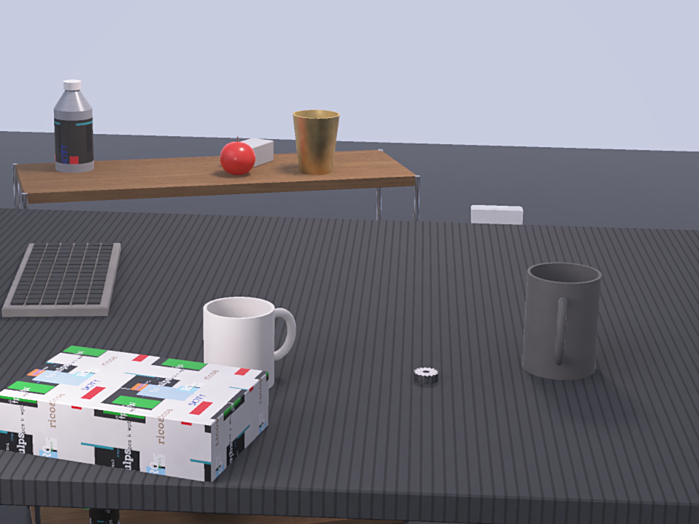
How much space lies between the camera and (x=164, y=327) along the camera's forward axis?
73.65 inches

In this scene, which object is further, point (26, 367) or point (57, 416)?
point (26, 367)

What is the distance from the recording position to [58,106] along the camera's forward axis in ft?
8.441

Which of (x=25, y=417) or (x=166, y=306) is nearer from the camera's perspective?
(x=25, y=417)

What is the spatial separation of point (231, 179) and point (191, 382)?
1.077m

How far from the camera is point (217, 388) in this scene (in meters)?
1.509

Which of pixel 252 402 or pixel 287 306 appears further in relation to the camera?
pixel 287 306

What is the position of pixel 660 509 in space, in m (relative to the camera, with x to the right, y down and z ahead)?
(0.289, 0.230, 1.417)

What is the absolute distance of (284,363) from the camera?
1757mm

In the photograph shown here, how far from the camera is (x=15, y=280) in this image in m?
2.000

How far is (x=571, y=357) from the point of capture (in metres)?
1.716

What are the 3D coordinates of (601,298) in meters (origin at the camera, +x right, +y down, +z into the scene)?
(0.335, 0.049, 2.022)

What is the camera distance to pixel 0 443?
1.499 metres

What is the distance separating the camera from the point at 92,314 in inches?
74.90

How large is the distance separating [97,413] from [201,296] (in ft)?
1.813

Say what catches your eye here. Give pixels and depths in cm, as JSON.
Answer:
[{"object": "gear", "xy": [426, 375], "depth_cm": 169.8}, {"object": "keyboard", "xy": [64, 281], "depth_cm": 199.2}]

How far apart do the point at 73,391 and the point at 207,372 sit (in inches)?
5.51

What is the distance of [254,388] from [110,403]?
14.8 cm
